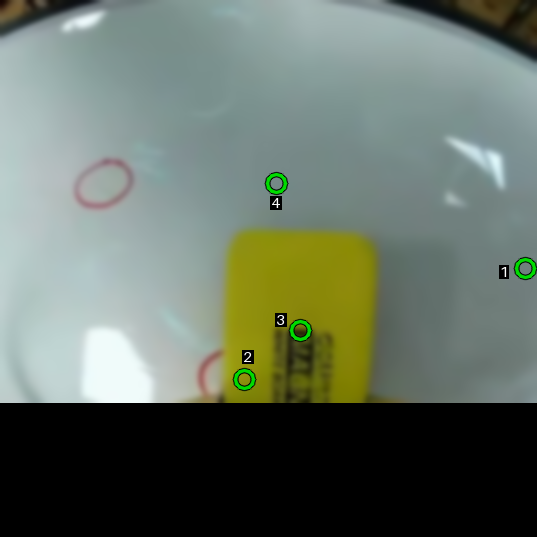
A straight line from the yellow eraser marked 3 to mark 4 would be 68 millimetres long.
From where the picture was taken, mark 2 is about 82 millimetres away.
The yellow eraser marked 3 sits 86 millimetres from the camera.
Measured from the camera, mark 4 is 137 millimetres away.
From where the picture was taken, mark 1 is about 117 millimetres away.
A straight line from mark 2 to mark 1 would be 143 millimetres long.
